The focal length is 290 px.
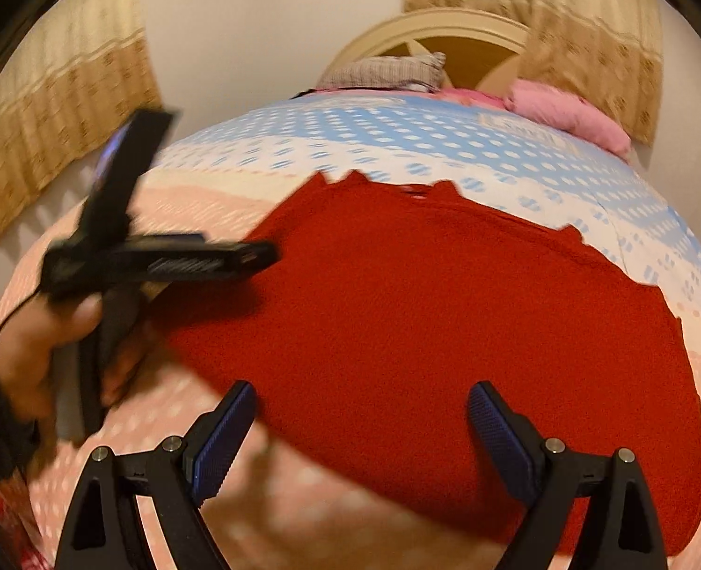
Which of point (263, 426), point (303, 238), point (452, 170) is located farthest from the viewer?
point (452, 170)

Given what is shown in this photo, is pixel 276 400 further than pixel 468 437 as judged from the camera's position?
Yes

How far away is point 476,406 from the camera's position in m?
0.103

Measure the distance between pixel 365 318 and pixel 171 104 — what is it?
1876mm

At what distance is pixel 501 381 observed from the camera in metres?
0.129

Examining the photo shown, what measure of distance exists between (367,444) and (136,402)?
0.141 metres

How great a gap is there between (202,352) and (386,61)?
1.583 metres

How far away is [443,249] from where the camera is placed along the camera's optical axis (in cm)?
20.7

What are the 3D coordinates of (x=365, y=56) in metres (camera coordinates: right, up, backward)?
(0.075, 1.368, -1.327)

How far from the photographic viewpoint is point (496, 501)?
0.086m

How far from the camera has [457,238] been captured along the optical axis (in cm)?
21.8

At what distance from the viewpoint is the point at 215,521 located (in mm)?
87

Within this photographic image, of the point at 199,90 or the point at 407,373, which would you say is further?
the point at 199,90

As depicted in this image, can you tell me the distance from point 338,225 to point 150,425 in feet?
0.649

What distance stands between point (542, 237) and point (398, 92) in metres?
1.190

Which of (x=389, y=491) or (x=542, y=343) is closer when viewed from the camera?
(x=389, y=491)

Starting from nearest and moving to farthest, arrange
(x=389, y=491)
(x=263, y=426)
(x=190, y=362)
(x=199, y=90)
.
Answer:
1. (x=389, y=491)
2. (x=263, y=426)
3. (x=190, y=362)
4. (x=199, y=90)

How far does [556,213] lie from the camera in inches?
10.64

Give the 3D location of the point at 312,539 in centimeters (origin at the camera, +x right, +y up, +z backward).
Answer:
(-1.7, -10.6, -8.5)

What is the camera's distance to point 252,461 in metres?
0.112

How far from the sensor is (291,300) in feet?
0.575

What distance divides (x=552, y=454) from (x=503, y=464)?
1.9 centimetres

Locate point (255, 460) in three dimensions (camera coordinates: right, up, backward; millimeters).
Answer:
(-46, -82, -113)
